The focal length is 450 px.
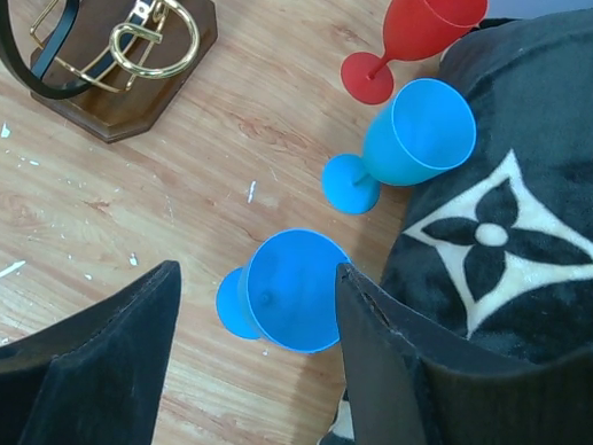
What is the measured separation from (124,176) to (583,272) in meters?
0.400

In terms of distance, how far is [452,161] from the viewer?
0.390 m

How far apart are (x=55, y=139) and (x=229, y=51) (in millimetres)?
220

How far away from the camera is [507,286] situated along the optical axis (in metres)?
0.317

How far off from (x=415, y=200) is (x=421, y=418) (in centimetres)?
39.3

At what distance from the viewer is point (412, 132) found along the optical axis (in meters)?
0.446

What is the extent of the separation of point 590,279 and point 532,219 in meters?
0.058

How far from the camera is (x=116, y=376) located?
0.293 ft

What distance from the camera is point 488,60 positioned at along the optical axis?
17.87 inches

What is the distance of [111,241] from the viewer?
1.409ft

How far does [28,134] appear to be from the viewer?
42.6 cm

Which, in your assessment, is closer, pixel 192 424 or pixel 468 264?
pixel 468 264

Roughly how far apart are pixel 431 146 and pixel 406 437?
391 millimetres

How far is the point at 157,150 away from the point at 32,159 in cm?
12.0

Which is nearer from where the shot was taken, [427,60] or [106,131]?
[106,131]

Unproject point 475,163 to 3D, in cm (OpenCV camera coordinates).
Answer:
(15.3, -5.1, 38.9)

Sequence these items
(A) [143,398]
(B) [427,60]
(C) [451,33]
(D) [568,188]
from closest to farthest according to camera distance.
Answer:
(A) [143,398], (D) [568,188], (C) [451,33], (B) [427,60]

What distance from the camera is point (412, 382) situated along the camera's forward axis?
6.9 centimetres

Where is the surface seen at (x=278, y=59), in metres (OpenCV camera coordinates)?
(-0.023, -0.199, 0.539)

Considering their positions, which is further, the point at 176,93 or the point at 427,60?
the point at 427,60

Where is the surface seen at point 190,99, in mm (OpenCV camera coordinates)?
(-118, -138, 490)

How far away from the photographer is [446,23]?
16.26 inches

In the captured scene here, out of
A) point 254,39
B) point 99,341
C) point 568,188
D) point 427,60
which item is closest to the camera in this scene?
point 99,341
